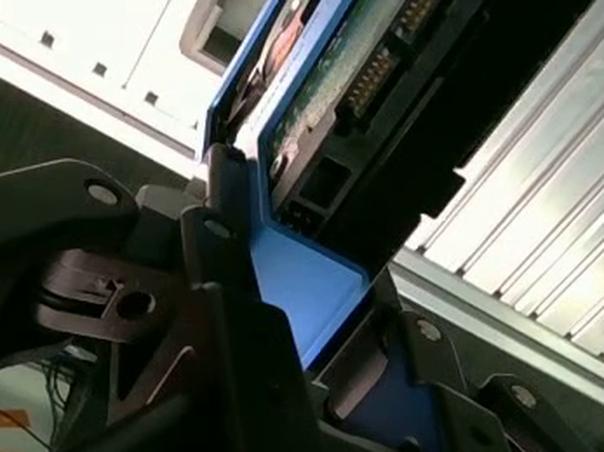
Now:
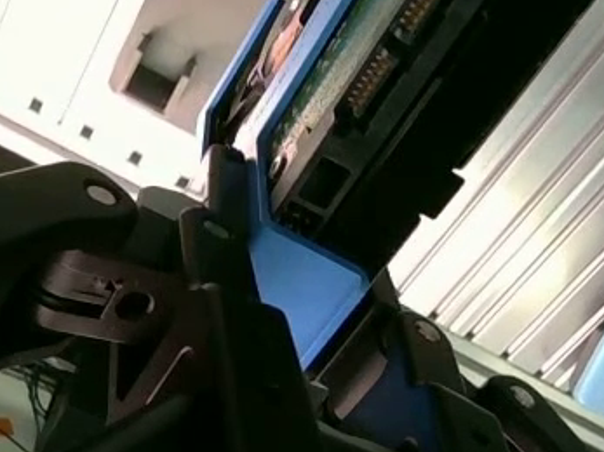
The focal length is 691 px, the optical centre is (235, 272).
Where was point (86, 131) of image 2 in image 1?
[150, 97]
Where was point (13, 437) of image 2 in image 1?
[29, 428]
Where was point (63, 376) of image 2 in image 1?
[83, 366]
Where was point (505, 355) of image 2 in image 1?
[569, 336]
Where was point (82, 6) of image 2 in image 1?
out of view
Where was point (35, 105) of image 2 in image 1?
[99, 68]
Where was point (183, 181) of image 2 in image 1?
hidden
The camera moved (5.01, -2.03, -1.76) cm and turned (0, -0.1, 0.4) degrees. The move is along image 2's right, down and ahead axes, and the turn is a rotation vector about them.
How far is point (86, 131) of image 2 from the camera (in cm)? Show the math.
Match in image 1: (150, 97)
Lens distortion: small
Without the rotation = (150, 97) rotated by (0, 0.1, -0.4) degrees = (150, 98)
Parallax in x = 150 - 86 = 64 px
Pixels from centre = 150 - 235 = -85 px
Depth = (focal length × move right - pixels from centre × move ahead) / parallax = (691 × 5.01 - (-85) × (-1.76)) / 64 = (3461.91 - 149.6) / 64 = 3312.31 / 64 = 51.8 cm
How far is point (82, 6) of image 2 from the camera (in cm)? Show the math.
Match in image 1: out of view, so can't triangulate
Estimated depth ≈ 46.1 cm
